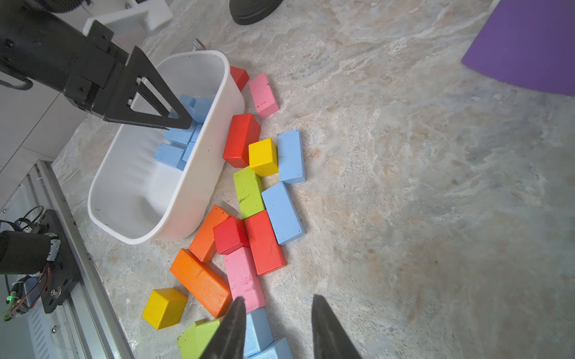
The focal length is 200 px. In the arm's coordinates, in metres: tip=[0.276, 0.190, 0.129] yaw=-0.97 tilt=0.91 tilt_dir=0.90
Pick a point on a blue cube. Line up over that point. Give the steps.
Blue cube: at (258, 326)
Where the gripper would land: (322, 293)
Offset right in the image ≈ -0.058 m
Offset up in the image ≈ -0.027 m
Image right, in the arm's axes = (cos(yaw), sin(yaw)) = (cos(-0.97), sin(-0.97)) = (0.565, -0.825)
Image up, in the arm's axes = (-sin(yaw), cos(yaw)) = (0.825, 0.565)
Move = offset right × image right + offset up × image up = -0.058 × (0.565, -0.825) + (-0.027) × (0.825, 0.565) = (-0.055, 0.033) m
New position = tip + move = (0.276, 0.190) + (-0.055, 0.033) = (0.221, 0.223) m
Length of the move = √((-0.055)² + 0.033²) = 0.064 m
Lined up already (within 0.02 m)? 0.064 ≥ 0.02, so no
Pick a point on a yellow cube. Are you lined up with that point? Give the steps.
Yellow cube: at (264, 157)
Where the gripper would land: (322, 293)
Offset right in the image ≈ -0.053 m
Offset up in the image ≈ 0.133 m
Image right, in the arm's axes = (cos(yaw), sin(yaw)) = (cos(-0.97), sin(-0.97)) = (0.565, -0.825)
Image up, in the arm's axes = (-sin(yaw), cos(yaw)) = (0.825, 0.565)
Move = offset right × image right + offset up × image up = -0.053 × (0.565, -0.825) + 0.133 × (0.825, 0.565) = (0.080, 0.119) m
New position = tip + move = (0.276, 0.190) + (0.080, 0.119) = (0.356, 0.309) m
Length of the move = √(0.080² + 0.119²) = 0.143 m
Lined up (within 0.02 m)? 0.143 ≥ 0.02, so no
